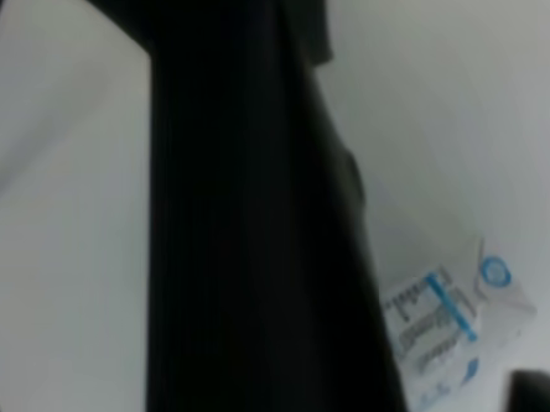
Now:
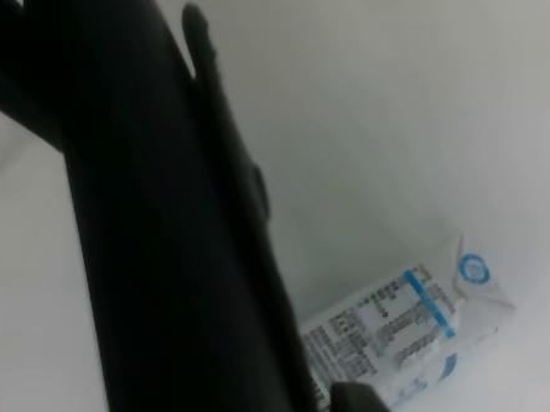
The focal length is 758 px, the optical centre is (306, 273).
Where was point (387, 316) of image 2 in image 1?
[408, 320]
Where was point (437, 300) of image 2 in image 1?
[459, 303]
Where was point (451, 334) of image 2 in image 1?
[473, 338]
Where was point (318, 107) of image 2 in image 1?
[336, 112]
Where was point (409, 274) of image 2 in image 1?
[430, 277]
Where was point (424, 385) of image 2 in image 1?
[446, 390]
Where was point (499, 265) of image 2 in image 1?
[519, 267]
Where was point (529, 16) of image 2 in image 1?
[547, 17]
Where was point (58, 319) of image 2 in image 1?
[81, 327]
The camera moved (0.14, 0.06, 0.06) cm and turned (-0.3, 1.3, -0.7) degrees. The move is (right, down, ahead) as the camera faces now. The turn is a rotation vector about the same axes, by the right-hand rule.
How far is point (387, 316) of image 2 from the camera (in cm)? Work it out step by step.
Match in image 1: (408, 320)
Lens distortion: small
Without the rotation = (408, 320) rotated by (0.3, -1.3, 0.7) degrees = (390, 317)
Shift in x = 390 - 387 = 3 px, too small to triangulate
Depth by eye ≈ 29.7 cm
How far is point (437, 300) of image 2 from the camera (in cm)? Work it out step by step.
Match in image 1: (459, 303)
Lens distortion: small
Without the rotation = (459, 303) rotated by (0.3, -1.3, 0.7) degrees = (441, 301)
Shift in x = 441 - 437 = 4 px, too small to triangulate
Depth by eye ≈ 29.7 cm
